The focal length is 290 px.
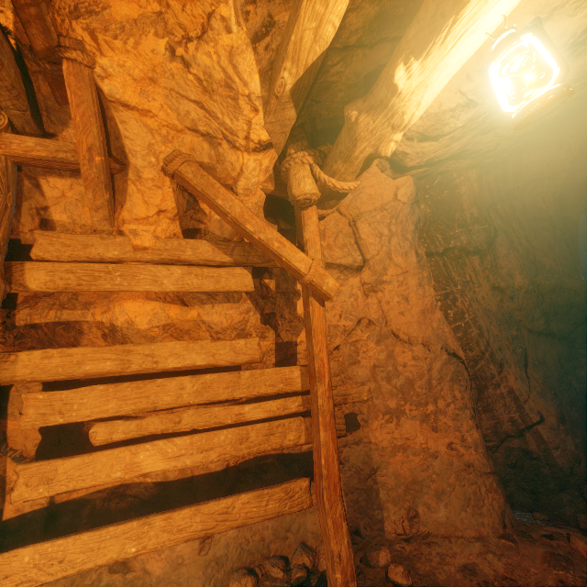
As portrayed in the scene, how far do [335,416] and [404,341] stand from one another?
4.97 ft

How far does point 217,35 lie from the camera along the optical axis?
2.09m

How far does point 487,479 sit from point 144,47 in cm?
522

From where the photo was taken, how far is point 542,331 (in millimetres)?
4973

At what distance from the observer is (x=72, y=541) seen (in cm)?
208

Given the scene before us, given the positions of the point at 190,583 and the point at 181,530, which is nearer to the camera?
the point at 181,530

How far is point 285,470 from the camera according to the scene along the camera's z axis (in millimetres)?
3346

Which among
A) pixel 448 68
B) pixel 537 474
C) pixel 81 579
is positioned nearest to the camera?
pixel 448 68

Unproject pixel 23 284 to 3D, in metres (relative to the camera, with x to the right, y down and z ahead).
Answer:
(-2.13, -0.07, 2.32)

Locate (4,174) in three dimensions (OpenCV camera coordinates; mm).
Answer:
(-2218, -911, 2250)

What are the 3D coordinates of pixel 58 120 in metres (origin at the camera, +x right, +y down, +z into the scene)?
(-1.91, -1.40, 2.38)

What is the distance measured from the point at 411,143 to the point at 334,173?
1.28 m

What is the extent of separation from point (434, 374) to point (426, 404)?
39 centimetres

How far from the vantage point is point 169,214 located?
2740 millimetres

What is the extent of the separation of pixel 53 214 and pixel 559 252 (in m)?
7.26

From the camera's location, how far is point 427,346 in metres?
3.91

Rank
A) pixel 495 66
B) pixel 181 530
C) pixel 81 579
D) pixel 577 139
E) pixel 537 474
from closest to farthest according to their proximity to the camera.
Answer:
pixel 495 66
pixel 181 530
pixel 81 579
pixel 537 474
pixel 577 139

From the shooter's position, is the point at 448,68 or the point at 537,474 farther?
the point at 537,474

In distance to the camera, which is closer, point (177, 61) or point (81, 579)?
point (177, 61)

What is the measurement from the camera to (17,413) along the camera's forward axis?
2.54 meters

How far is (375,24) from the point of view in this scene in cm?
213

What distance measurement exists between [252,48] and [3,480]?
3.95 meters

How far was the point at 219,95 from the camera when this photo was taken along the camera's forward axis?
2.43m
